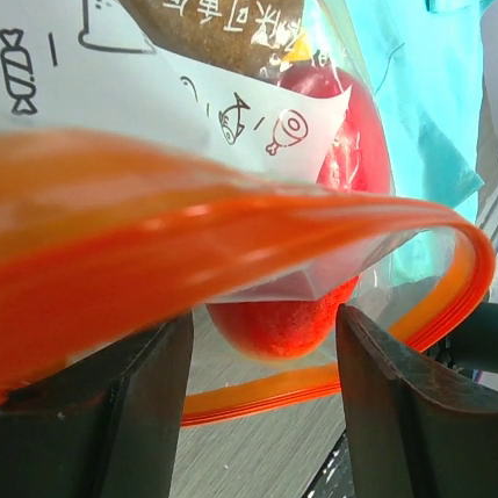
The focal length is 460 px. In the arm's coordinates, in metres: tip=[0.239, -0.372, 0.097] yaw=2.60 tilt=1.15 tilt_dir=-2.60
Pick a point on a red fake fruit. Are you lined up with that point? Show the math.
Red fake fruit: at (288, 330)
Where the gripper would land if it went straight down: (261, 311)
Gap right in the picture ≈ 0.011 m
Gap up in the picture ≈ -0.006 m
Picture right, in the arm's axes = (cos(yaw), sin(yaw)) = (cos(2.60), sin(2.60)) = (-0.857, 0.516)
Picture up, in the arm's axes = (-sin(yaw), cos(yaw)) = (-0.516, -0.857)
Move = gap right · picture right + gap up · picture up = 0.011 · (-0.857, 0.516) + (-0.006) · (-0.516, -0.857) = (-0.006, 0.011) m
New position = tip + move = (0.239, -0.372) + (-0.006, 0.011) = (0.233, -0.361) m
Length of the move = √((-0.006)² + 0.011²) = 0.013 m
Lined up (within 0.02 m)? 0.013 < 0.02, so yes
